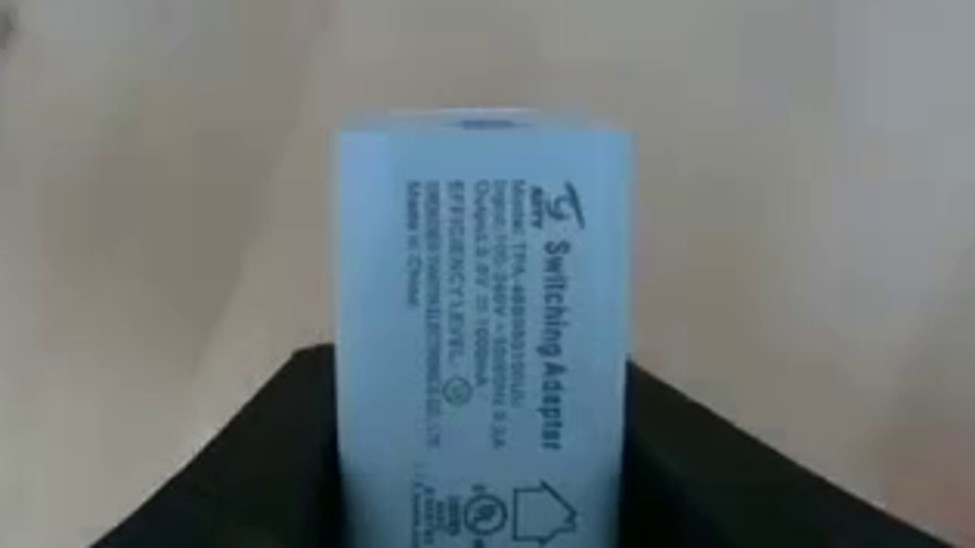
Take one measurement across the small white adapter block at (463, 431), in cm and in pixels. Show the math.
True span ≈ 2.3 cm
Endpoints: (338, 431), (623, 431)
Apparent span = 623 - 338 = 285 px
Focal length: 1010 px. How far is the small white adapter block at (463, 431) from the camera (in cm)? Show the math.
Distance from the camera = focal length * true span / apparent span = 1010 * 2.3 / 285 = 8.2 cm
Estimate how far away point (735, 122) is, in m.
0.13
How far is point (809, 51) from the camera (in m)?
0.13
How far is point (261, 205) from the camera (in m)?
0.14
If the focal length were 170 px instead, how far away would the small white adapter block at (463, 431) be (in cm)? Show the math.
Distance from the camera = focal length * true span / apparent span = 170 * 2.3 / 285 = 1.4 cm
